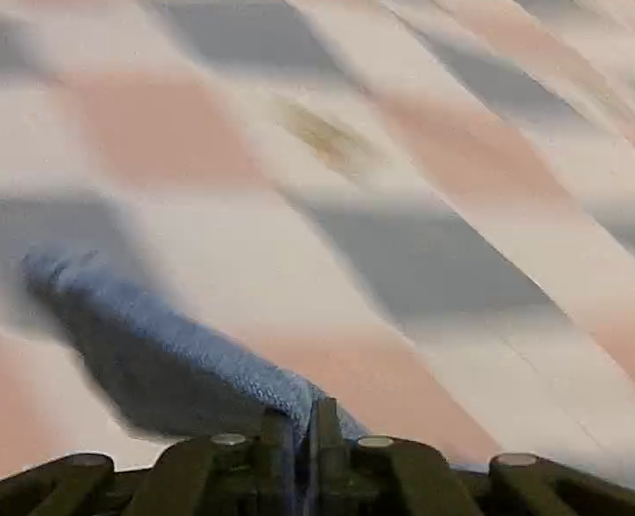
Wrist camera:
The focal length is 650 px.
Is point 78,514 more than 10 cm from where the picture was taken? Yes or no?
No.
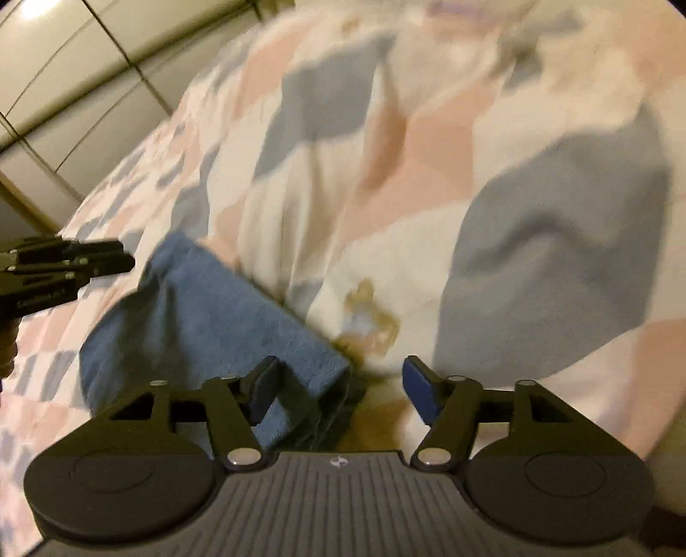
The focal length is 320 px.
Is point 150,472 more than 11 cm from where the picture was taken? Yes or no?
No.
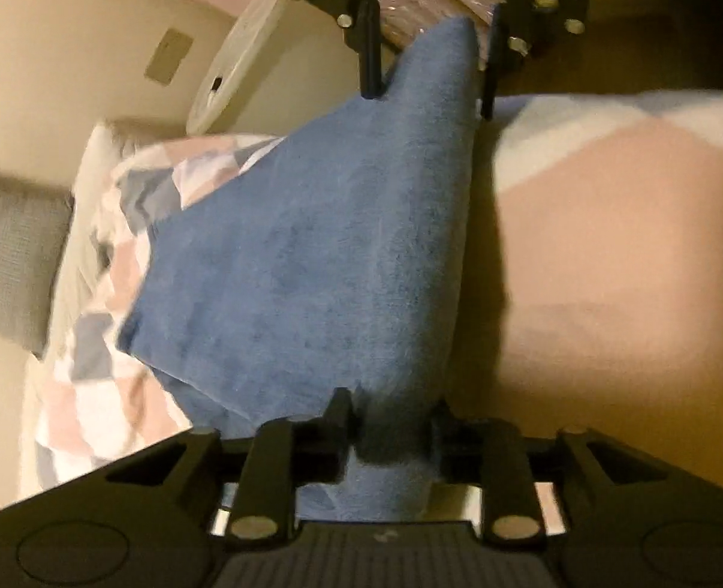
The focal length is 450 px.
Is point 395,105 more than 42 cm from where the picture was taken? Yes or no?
No.
